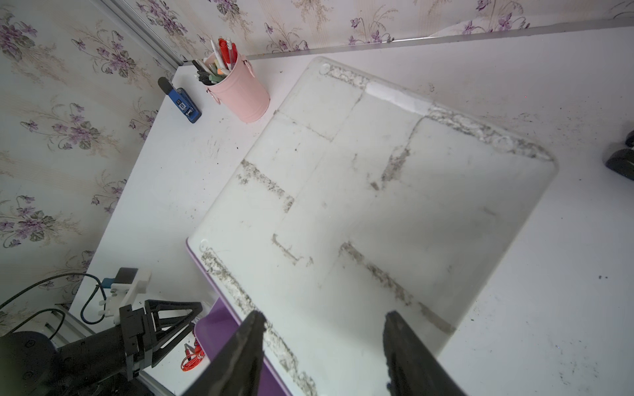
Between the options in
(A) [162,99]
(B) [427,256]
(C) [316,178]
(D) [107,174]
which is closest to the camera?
(B) [427,256]

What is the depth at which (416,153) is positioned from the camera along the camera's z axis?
0.450ft

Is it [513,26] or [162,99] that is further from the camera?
[162,99]

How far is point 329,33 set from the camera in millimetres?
508

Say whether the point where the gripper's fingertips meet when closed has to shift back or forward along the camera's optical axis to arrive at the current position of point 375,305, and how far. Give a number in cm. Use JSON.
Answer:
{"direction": "forward", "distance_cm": 2.9}

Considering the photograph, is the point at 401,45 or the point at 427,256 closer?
the point at 427,256

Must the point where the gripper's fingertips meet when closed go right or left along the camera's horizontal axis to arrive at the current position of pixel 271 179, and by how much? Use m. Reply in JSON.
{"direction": "left", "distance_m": 0.037}

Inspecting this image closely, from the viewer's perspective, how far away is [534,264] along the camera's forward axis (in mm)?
283

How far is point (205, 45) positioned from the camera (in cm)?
64.4

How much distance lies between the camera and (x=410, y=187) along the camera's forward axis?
13.3cm

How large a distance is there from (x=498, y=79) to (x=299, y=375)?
476 mm

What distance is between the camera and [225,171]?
50.8 centimetres

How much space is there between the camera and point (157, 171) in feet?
1.938

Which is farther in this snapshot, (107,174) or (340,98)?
(107,174)

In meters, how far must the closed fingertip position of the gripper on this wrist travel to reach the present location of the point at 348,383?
0.052

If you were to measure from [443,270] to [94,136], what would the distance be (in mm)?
845

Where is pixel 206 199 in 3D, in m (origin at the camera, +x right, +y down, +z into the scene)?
(-0.254, 0.007, 0.502)

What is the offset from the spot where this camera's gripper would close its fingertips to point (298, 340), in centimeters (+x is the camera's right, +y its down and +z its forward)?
(-1.3, 3.0, 3.9)

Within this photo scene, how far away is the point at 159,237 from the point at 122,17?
0.571m

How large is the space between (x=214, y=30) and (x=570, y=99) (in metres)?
0.751

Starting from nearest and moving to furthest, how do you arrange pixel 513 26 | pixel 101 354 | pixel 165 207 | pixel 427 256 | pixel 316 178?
pixel 427 256 < pixel 316 178 < pixel 101 354 < pixel 513 26 < pixel 165 207

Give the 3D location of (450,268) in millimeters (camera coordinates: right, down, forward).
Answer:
(68, 35, 116)

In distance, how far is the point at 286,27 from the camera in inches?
20.67

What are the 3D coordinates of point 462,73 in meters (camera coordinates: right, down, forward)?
(0.251, -0.201, 0.389)

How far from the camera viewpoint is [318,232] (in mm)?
147

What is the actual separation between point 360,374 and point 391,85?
0.547 feet

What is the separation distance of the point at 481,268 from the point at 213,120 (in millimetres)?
622
